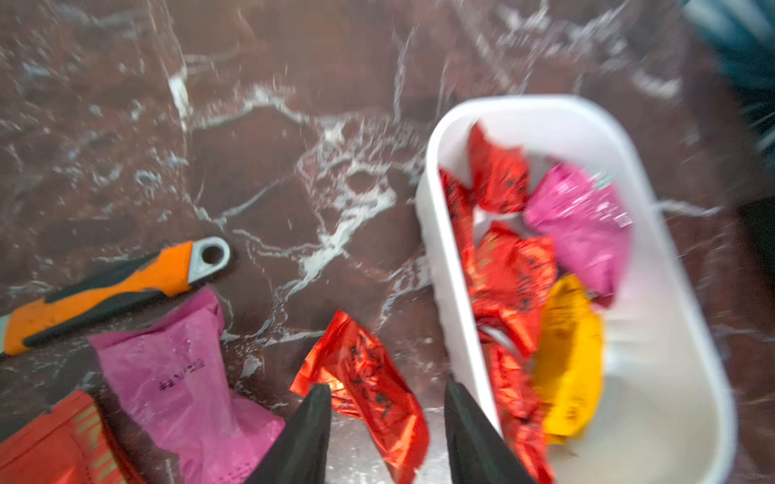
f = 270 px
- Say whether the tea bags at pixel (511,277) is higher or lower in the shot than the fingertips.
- The tea bags at pixel (511,277) is higher in the shot.
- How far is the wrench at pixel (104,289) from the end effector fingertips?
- 183 millimetres in a straight line.
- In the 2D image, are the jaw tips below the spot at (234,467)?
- No.
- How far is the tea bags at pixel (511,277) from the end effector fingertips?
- 138 millimetres in a straight line.
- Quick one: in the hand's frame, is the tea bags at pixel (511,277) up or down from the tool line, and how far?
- It's 23 millimetres down in the gripper's frame.
